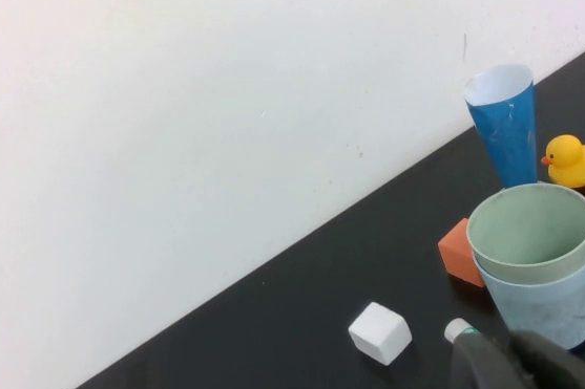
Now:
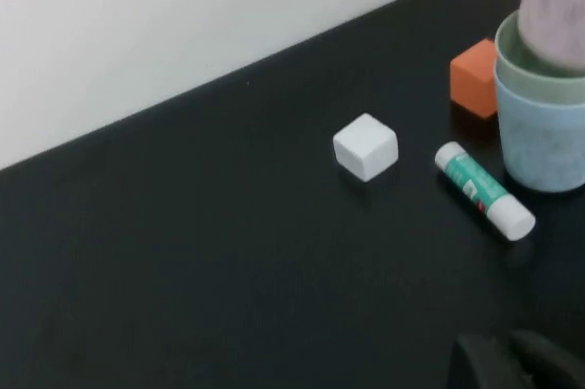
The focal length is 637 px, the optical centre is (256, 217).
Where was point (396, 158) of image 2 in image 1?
[410, 339]
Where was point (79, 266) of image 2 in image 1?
out of view
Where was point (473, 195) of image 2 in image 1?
hidden
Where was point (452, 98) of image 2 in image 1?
[448, 271]
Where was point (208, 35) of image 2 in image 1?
[222, 247]
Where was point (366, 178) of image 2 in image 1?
[386, 362]
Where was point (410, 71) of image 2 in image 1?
[406, 251]
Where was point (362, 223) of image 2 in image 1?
out of view
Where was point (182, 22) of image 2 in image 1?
[198, 242]
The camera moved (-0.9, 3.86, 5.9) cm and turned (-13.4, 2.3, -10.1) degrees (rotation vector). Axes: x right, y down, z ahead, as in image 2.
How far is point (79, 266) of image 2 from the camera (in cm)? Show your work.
In image 1: out of view, so can't triangulate
Depth ≈ 50.5 cm
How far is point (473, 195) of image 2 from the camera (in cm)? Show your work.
In image 1: hidden, so can't triangulate
Depth ≈ 44.0 cm
